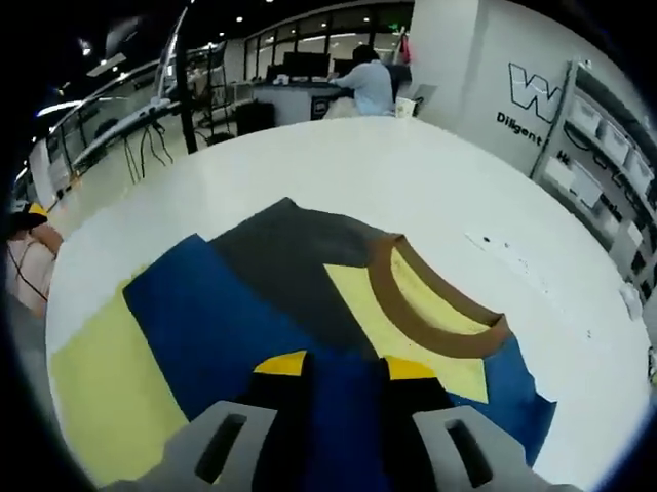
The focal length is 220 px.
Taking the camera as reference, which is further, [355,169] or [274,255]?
[355,169]

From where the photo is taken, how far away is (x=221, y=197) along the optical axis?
0.234 metres

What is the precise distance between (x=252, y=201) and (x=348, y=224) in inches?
4.61

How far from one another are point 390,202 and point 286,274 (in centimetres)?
15.7

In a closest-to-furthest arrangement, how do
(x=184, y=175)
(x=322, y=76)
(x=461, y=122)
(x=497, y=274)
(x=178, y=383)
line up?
(x=178, y=383)
(x=497, y=274)
(x=184, y=175)
(x=461, y=122)
(x=322, y=76)

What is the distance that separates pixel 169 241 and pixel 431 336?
26.3 centimetres

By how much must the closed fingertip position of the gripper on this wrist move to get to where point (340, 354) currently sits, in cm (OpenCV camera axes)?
(-1.2, 0.4, -0.5)

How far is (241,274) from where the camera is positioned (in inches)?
6.07

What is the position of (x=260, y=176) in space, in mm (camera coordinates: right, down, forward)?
(-111, -110, 272)

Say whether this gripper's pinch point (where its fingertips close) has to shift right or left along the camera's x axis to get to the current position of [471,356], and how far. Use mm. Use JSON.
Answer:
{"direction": "right", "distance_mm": 87}

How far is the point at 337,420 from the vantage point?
8.9cm

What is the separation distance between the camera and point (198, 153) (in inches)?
13.31

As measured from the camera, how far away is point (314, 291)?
0.512ft

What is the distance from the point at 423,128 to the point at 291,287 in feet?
2.296

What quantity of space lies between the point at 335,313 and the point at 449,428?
0.107m

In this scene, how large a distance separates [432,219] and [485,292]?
0.350 ft

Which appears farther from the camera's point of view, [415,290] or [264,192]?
[264,192]

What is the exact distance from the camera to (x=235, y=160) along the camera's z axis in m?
0.307

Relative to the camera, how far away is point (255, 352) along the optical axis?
0.381 feet

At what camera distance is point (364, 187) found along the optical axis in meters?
0.273

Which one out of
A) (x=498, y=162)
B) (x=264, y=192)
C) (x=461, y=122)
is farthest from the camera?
(x=461, y=122)

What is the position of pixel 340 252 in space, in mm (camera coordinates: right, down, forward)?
(0, -3, 185)

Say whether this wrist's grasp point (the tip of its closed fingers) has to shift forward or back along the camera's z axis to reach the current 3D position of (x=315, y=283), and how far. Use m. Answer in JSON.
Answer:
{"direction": "forward", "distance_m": 0.033}

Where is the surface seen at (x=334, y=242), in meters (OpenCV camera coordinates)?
(-0.006, -0.012, 0.192)

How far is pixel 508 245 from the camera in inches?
9.05

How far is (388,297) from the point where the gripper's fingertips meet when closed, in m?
0.048

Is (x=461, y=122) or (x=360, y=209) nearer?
(x=360, y=209)
